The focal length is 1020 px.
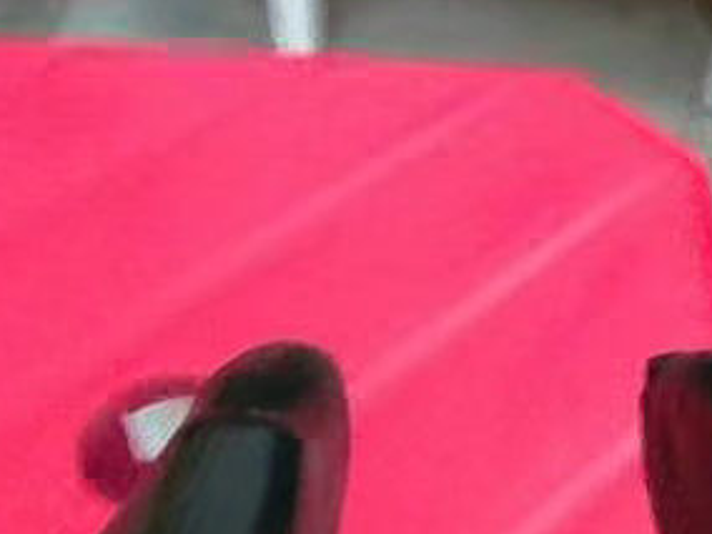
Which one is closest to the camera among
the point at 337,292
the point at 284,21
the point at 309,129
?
the point at 337,292

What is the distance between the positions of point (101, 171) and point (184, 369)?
69 millimetres

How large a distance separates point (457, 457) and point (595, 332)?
4.7cm

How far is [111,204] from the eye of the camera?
259 millimetres

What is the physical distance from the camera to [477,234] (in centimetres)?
25.0

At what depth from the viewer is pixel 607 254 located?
0.24 meters

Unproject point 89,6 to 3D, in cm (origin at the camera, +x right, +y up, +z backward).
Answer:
(-26.6, 26.0, -105.6)

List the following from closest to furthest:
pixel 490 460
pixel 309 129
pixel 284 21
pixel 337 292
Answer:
pixel 490 460
pixel 337 292
pixel 309 129
pixel 284 21

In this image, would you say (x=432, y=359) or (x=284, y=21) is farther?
(x=284, y=21)

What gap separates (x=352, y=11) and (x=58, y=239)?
2.696ft

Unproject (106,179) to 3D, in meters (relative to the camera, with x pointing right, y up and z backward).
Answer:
(-0.063, 0.022, -0.265)

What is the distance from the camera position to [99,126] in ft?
0.92

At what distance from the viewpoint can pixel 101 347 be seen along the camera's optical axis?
229 mm

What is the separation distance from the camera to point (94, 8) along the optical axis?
3.455 ft

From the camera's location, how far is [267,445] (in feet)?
0.23

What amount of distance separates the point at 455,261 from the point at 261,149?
0.06m

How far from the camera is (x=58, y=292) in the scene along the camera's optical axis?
0.788ft

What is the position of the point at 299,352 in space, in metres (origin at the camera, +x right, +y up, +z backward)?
(-0.005, -0.008, -0.098)

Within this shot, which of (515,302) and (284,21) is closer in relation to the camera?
(515,302)

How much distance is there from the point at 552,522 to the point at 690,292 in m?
0.07

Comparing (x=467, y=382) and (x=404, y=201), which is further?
(x=404, y=201)

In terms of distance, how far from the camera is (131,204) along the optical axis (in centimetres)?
25.9

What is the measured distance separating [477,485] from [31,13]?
96.5 centimetres
